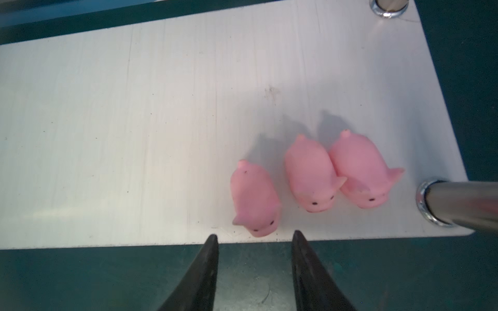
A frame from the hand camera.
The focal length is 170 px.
in-plane offset from the tool axis to the metal post near column 450, row 198:
right: 127 millimeters; up: 11 millimeters
required TCP move to reach the pink pig near column 357, row 159:
right: 70 millimeters; up: 30 millimeters; forward: 33 millimeters
the metal post near column 450, row 198 depth along approach from fingertips:
21 millimeters
